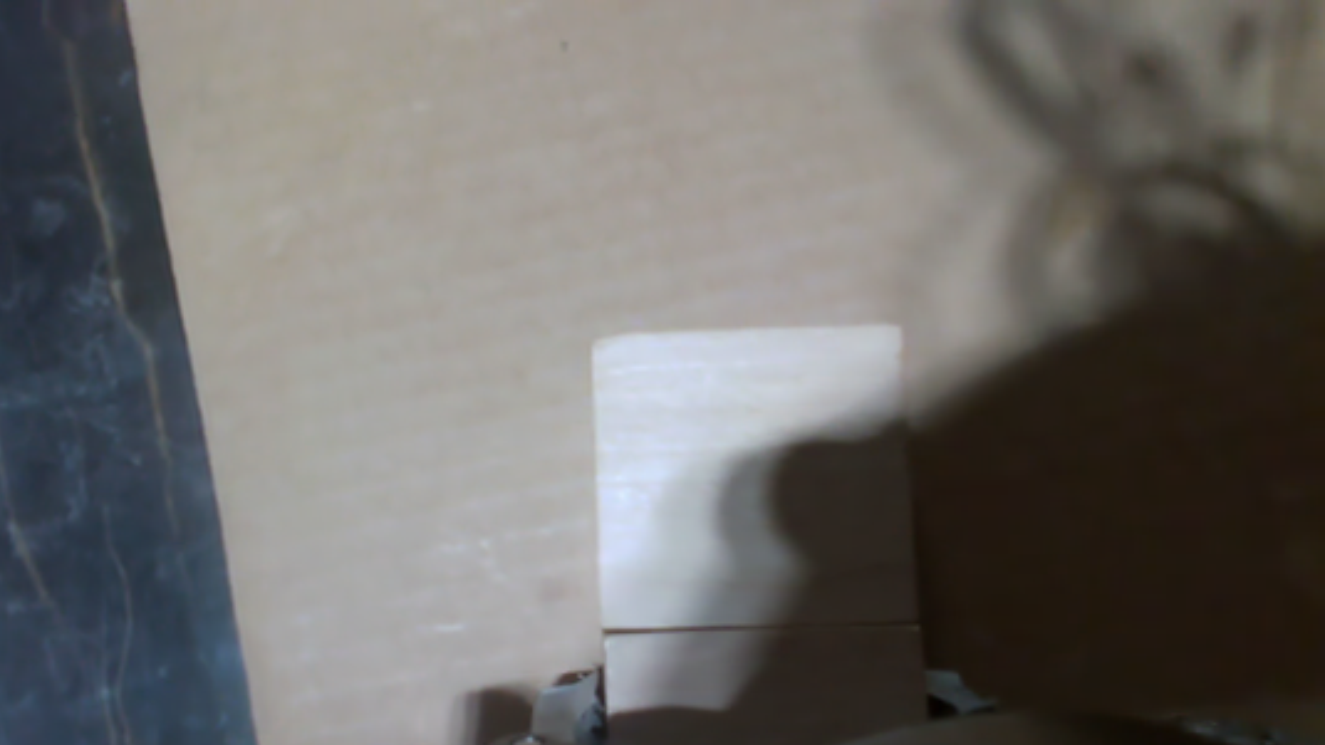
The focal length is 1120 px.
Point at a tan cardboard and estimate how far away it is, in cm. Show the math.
Location: (409, 295)
Endpoints: (204, 407), (928, 277)
Size in pixels = √((928 − 204)² + (407 − 277)²) = 736 px
Physical size ≈ 15.3 cm
Distance = focal length × physical size / size in pixels = 1120 × 15.3 / 736 = 23.3 cm
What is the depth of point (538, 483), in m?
0.231
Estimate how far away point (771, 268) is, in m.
0.231
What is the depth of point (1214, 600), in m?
0.219
